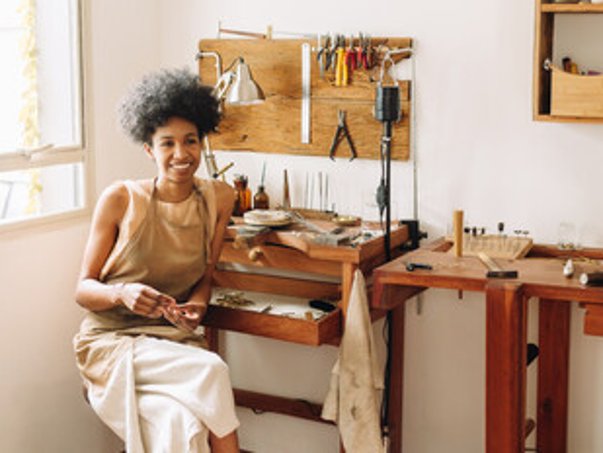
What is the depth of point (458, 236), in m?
3.439
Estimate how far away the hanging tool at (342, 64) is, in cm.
385.9
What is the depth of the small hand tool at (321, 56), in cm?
391.2
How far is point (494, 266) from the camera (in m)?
3.222
